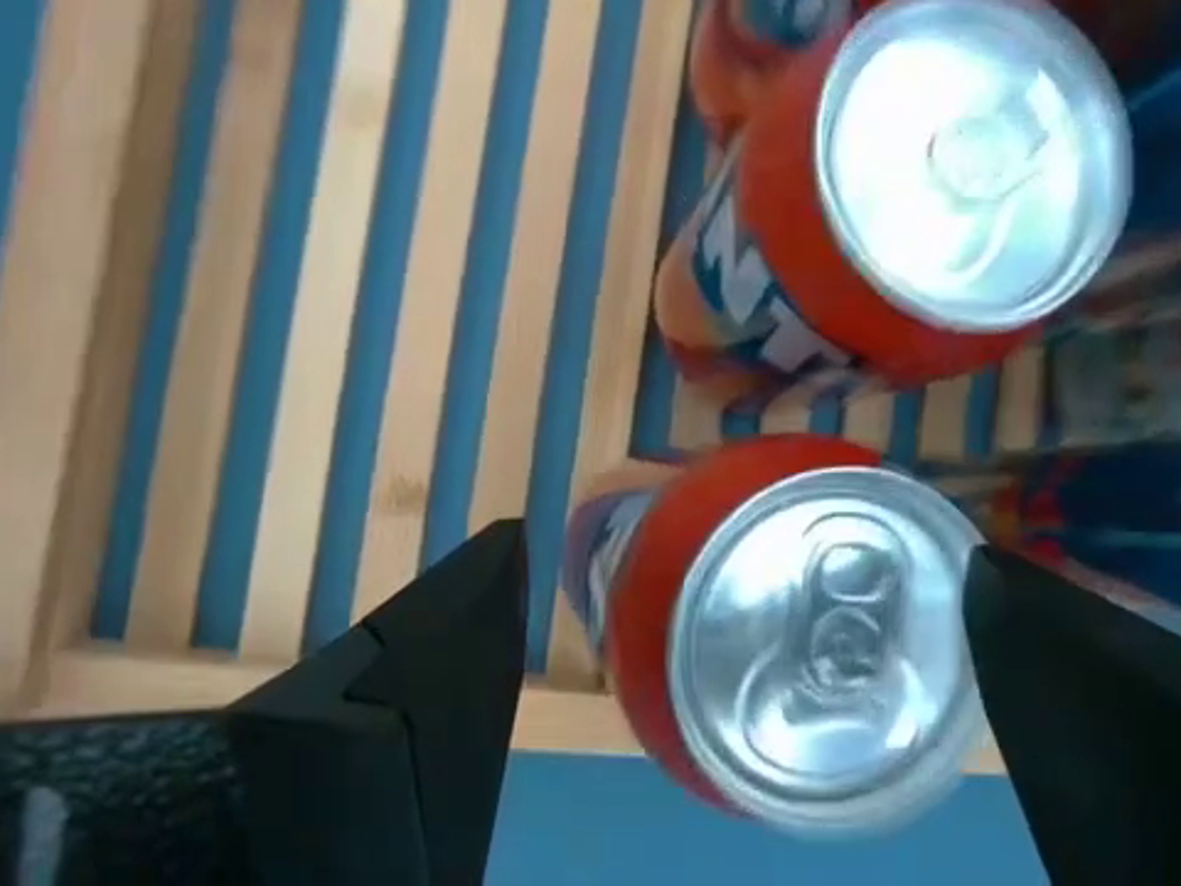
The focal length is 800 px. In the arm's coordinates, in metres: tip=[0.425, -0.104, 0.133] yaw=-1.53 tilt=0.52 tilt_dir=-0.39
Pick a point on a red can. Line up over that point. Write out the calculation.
Red can: pixel (813, 633)
Going straight down, the gripper lands at: (770, 579)
Error right in the picture ~ 0.005 m
Error up in the picture ~ -0.007 m
Picture right, in the arm's axes = (cos(yaw), sin(yaw)) = (cos(-1.53), sin(-1.53)) = (0.041, -0.999)
Picture up, in the arm's axes = (-sin(yaw), cos(yaw)) = (0.999, 0.041)
Move = error right * picture right + error up * picture up = 0.005 * (0.041, -0.999) + (-0.007) * (0.999, 0.041) = (-0.007, -0.005) m
Target = tip + move = (0.425, -0.104) + (-0.007, -0.005) = (0.418, -0.109) m
Length of the move = sqrt((-0.007)**2 + (-0.005)**2) = 0.009 m
Already lined up (within 0.02 m)? 0.009 < 0.02, so yes
